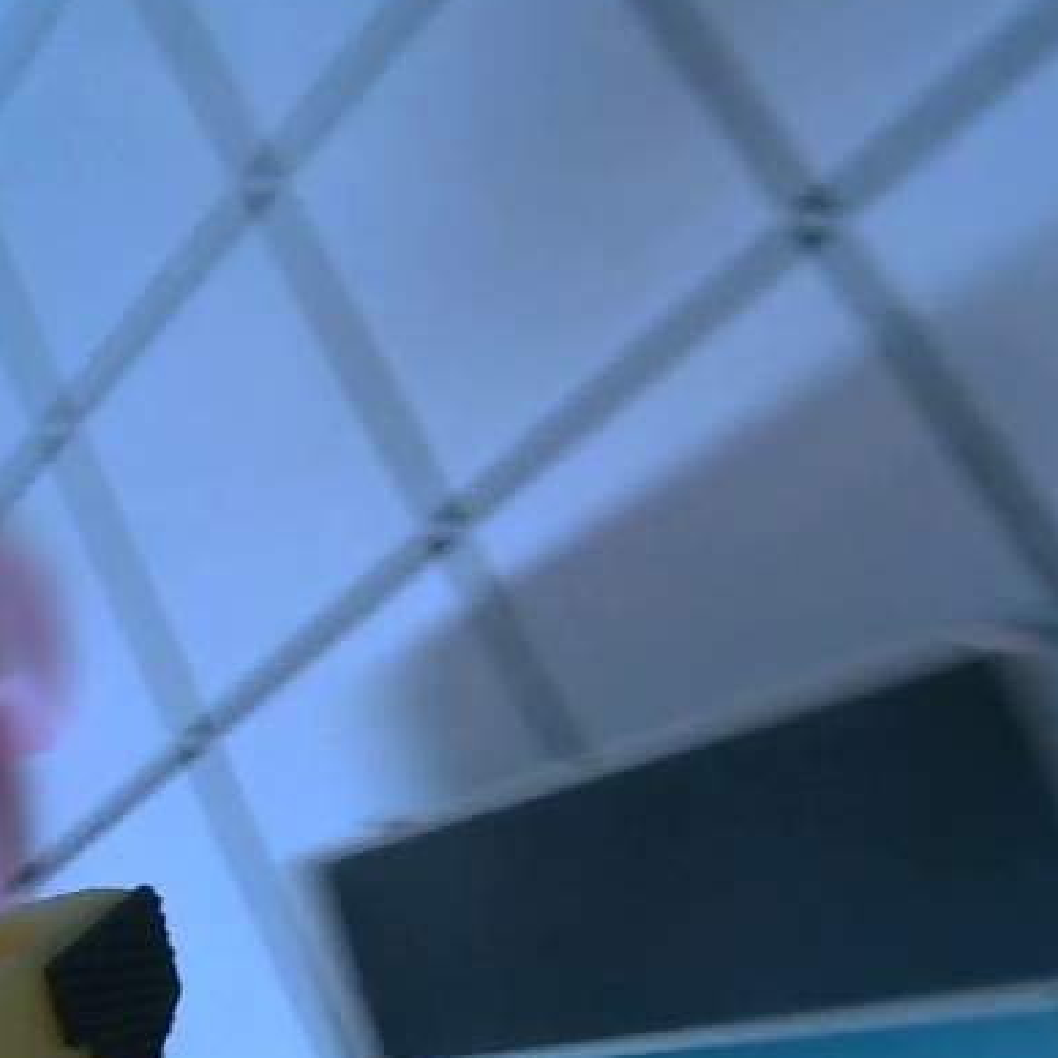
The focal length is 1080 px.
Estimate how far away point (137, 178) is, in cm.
28.3
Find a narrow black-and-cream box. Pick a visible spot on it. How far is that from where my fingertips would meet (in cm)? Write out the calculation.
Where the fingertips would meet: at (625, 940), depth ≈ 9.3 cm
Narrow black-and-cream box: at (713, 873), depth ≈ 14.1 cm
Ahead = object depth − fingertip depth = 14.1 − 9.3 = 4.8 cm
Right of the fingertips ≈ 1.3 cm
Down from the fingertips ≈ 0.9 cm
Total distance = √(ahead² + right² + down²) = √(4.8² + 1.3² + 0.9²) = 5.1 cm
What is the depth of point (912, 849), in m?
0.125
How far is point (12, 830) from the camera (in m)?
0.318
